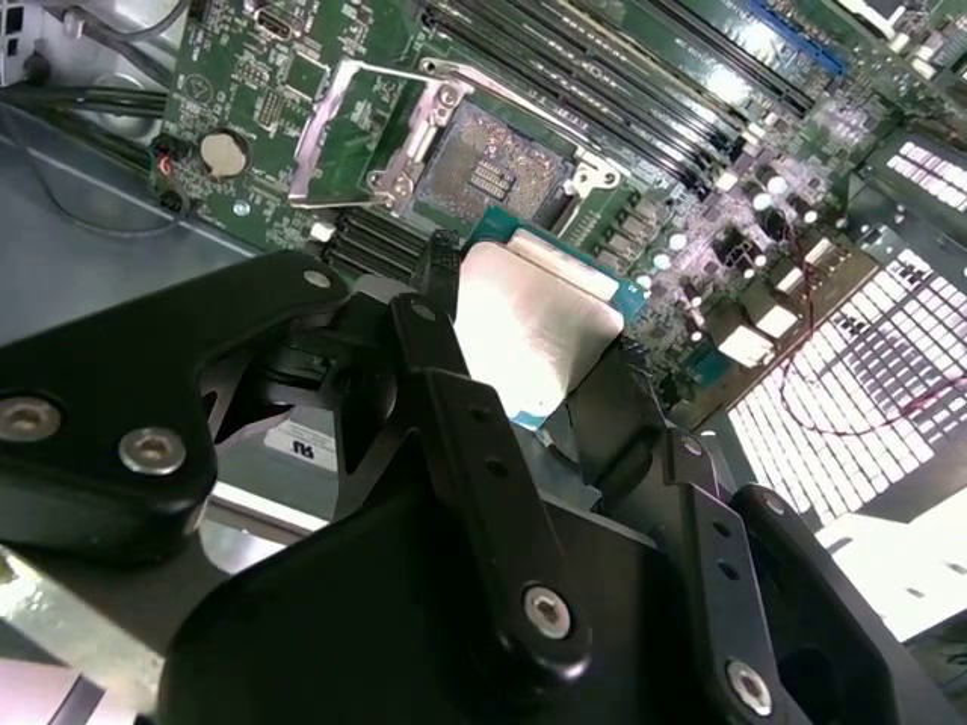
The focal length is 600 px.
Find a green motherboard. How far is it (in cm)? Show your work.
Pixel: (683, 139)
Opposite edges: (185, 189), (845, 189)
Size in the image = 845 − 185 = 660 px
Actual size ≈ 31.4 cm
Depth = focal length × actual size ÷ size in the image = 600 × 31.4 ÷ 660 = 28.5 cm
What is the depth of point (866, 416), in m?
0.239
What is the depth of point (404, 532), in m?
0.072
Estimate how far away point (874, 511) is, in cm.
21.3
